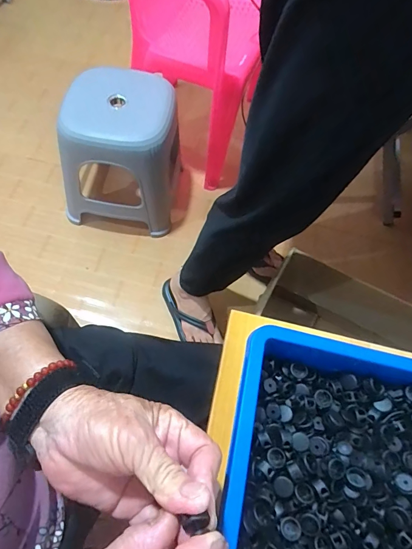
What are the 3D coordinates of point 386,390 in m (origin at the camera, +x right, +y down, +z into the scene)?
(0.171, 0.114, 0.357)

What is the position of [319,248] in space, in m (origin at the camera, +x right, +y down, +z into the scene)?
(0.321, -0.071, 1.087)

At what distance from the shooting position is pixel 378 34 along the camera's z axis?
0.339 meters

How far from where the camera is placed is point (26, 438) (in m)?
0.231

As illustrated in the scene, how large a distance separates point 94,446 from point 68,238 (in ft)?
2.940

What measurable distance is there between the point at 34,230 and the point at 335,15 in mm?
911

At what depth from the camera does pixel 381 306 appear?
80.7 cm

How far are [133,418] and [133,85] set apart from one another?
86.2 centimetres

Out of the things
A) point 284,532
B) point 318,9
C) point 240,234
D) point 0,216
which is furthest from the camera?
point 0,216

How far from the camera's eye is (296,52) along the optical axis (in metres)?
0.368

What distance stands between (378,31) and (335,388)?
12.47 inches

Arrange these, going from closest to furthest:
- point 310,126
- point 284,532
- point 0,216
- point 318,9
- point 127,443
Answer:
point 127,443 → point 284,532 → point 318,9 → point 310,126 → point 0,216

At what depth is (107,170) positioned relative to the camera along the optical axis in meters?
1.063

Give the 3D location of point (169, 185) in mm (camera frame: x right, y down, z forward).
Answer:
(-113, -255, 1059)

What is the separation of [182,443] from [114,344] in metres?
0.205

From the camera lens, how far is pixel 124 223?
103.5 centimetres

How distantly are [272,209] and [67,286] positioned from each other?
0.646m

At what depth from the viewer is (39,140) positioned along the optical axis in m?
1.163

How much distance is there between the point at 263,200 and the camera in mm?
513

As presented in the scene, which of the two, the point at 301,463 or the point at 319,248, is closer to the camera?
the point at 301,463

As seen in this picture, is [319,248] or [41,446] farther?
[319,248]

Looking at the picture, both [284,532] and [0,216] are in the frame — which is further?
[0,216]

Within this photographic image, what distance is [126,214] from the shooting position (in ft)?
3.298
